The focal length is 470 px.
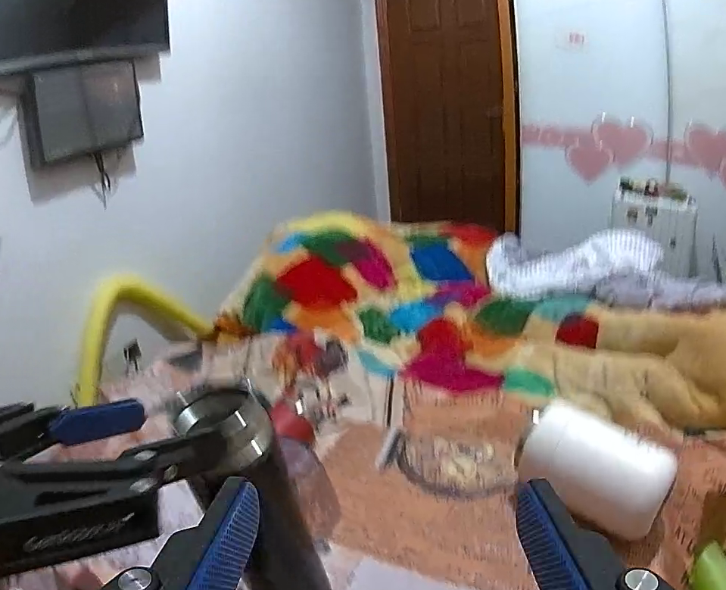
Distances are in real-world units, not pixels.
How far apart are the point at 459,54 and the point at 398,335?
2272mm

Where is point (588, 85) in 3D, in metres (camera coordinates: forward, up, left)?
(1.783, 0.978, -0.979)

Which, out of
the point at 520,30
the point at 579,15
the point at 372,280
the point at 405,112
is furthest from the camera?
the point at 405,112

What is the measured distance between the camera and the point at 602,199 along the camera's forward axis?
1.927 metres

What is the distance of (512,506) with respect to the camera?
1.262ft

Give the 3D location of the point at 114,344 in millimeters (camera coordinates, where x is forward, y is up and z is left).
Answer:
(1422, -138, 839)

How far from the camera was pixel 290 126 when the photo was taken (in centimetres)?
220.4

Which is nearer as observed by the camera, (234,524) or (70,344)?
(234,524)

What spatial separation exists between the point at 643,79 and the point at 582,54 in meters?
0.288

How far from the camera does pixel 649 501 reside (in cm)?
28.9

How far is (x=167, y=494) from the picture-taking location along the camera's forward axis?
45.2 cm

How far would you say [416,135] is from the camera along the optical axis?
2.857 meters

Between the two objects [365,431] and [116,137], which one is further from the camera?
[116,137]

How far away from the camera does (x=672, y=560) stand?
299 millimetres

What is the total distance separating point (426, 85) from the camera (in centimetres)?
269.8

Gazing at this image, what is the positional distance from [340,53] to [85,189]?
1.811 metres

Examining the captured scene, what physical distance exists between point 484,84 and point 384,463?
260.5 centimetres

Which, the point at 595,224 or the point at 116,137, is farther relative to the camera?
the point at 595,224

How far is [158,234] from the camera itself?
1.561 m

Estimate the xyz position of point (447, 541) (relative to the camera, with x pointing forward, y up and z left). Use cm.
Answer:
(36.1, -21.1, -7.3)

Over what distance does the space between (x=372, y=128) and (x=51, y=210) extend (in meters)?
2.197

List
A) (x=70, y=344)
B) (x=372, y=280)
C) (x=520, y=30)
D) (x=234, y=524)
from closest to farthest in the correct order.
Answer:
(x=234, y=524) → (x=372, y=280) → (x=70, y=344) → (x=520, y=30)

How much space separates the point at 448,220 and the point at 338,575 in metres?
2.772
